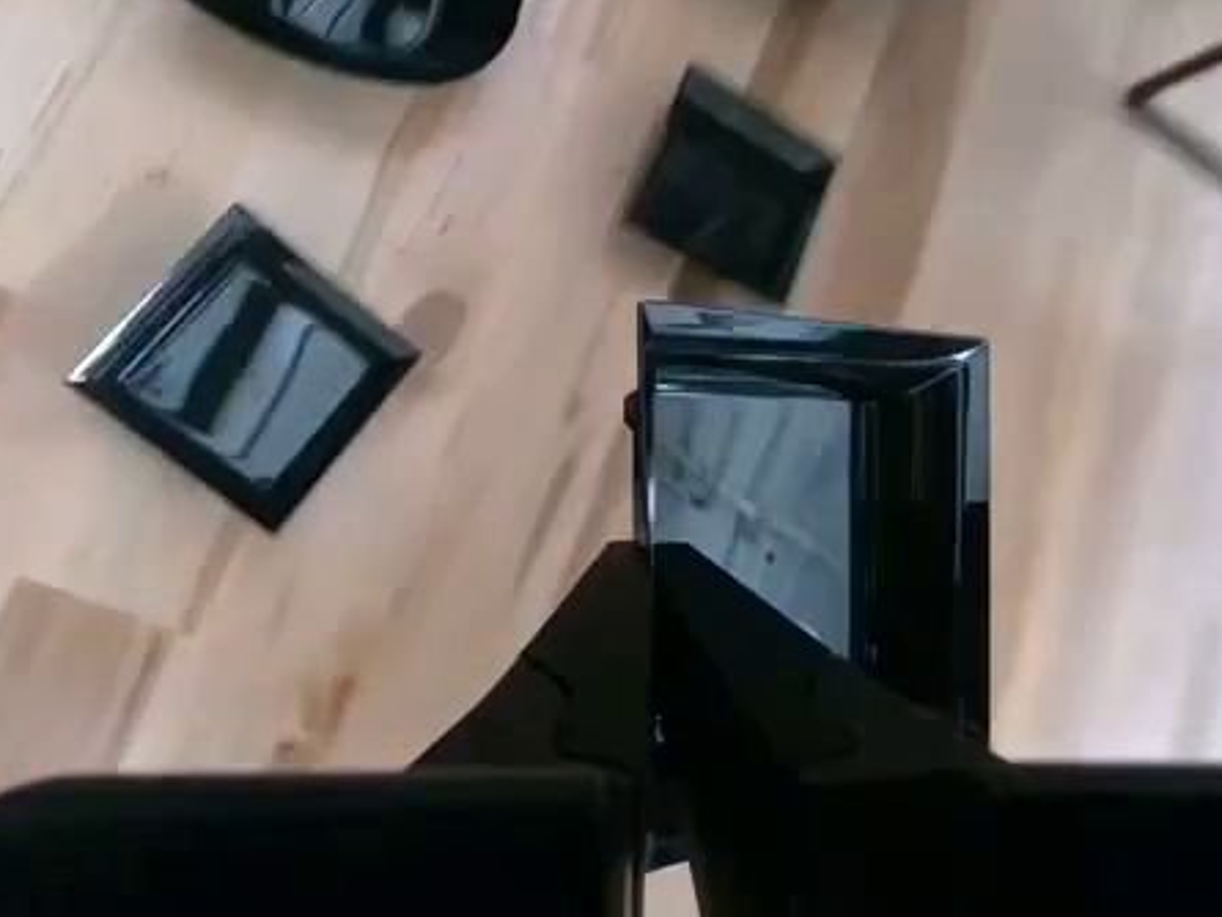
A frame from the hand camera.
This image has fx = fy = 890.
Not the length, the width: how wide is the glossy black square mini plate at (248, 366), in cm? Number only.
6.2
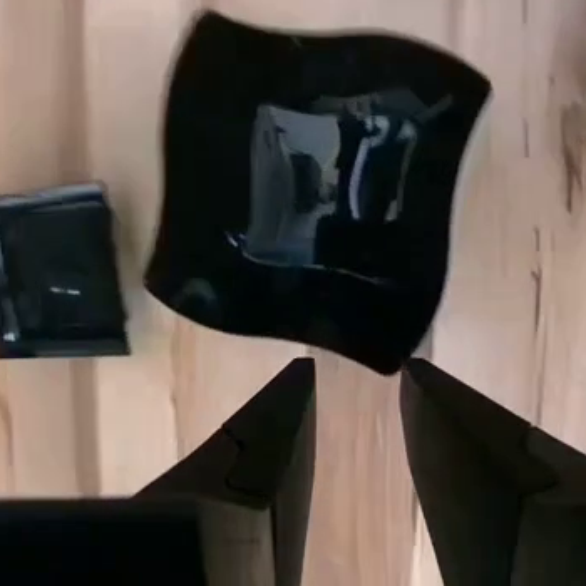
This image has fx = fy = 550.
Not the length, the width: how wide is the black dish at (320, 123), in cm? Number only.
8.8
